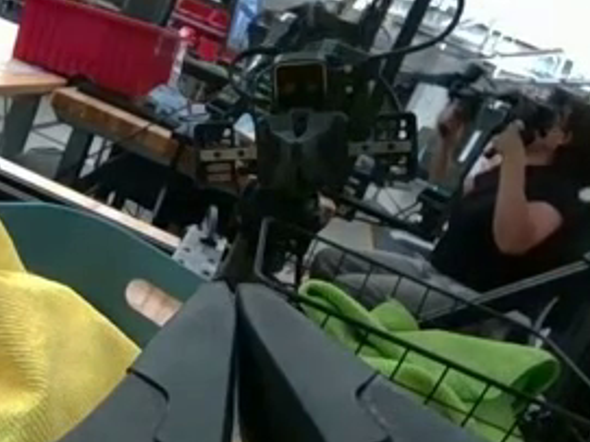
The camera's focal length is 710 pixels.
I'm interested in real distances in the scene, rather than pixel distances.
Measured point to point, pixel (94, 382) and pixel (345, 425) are 0.8 ft apart.
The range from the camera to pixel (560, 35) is 18.1 ft.
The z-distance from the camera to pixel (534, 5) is 18.0 ft.
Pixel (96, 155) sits 7.3 ft from the camera.
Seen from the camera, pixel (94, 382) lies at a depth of 1.0 ft.
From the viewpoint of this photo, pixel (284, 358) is 0.3 ft away.
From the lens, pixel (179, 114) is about 7.0 ft away.
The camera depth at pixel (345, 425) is 0.2 ft.
